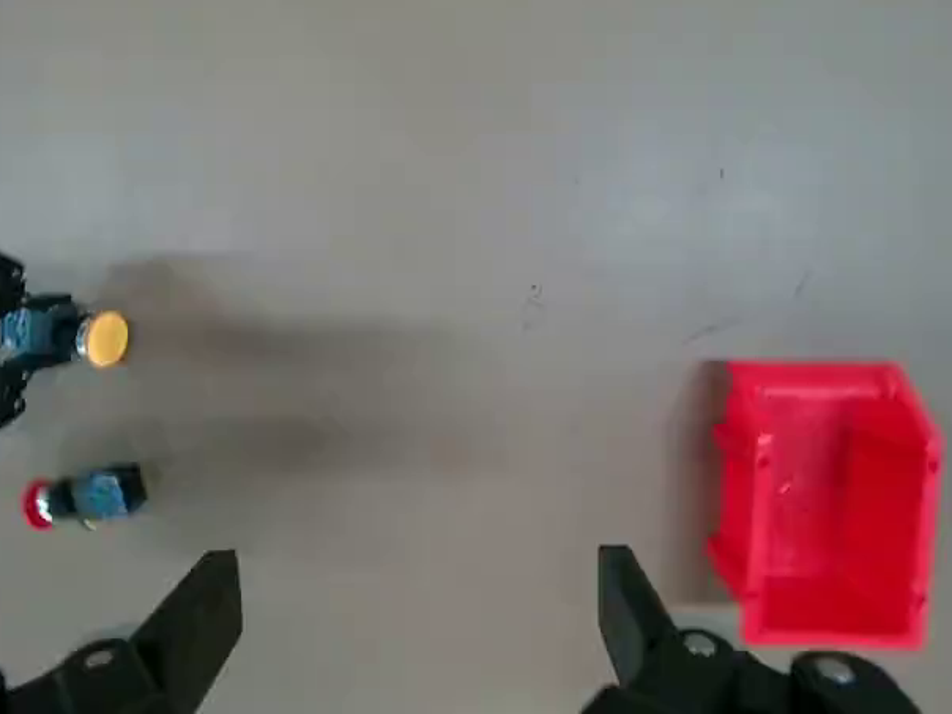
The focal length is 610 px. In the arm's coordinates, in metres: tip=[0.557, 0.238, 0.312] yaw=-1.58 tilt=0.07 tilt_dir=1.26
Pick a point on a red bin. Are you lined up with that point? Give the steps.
Red bin: pixel (831, 445)
Going straight down, the gripper lands at: (473, 372)
Error right in the picture: about 0.262 m
Error up in the picture: about -0.055 m
Picture right, in the arm's axes = (cos(yaw), sin(yaw)) = (cos(-1.58), sin(-1.58)) = (-0.009, -1.000)
Picture up, in the arm's axes = (-sin(yaw), cos(yaw)) = (1.000, -0.009)
Move = error right * picture right + error up * picture up = 0.262 * (-0.009, -1.000) + (-0.055) * (1.000, -0.009) = (-0.057, -0.262) m
Target = tip + move = (0.557, 0.238) + (-0.057, -0.262) = (0.500, -0.024) m
Length of the move = sqrt((-0.057)^2 + (-0.262)^2) = 0.268 m
Lined up (within 0.02 m)? 0.268 >= 0.02, so no
